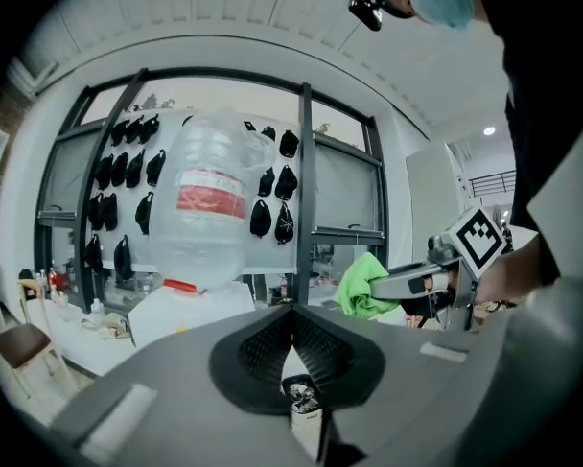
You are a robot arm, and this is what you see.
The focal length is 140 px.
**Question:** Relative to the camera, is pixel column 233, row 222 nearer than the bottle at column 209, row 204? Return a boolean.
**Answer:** false

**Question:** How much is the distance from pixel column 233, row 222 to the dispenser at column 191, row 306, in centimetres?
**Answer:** Close to 22.1 cm.

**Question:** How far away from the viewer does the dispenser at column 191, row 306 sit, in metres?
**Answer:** I'd estimate 0.269 m.

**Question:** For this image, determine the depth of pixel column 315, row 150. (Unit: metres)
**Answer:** It's roughly 1.089 m from the lens.

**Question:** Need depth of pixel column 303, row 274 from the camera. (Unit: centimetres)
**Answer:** It's roughly 94.7 cm from the lens.

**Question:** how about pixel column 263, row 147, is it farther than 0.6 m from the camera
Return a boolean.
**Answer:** false

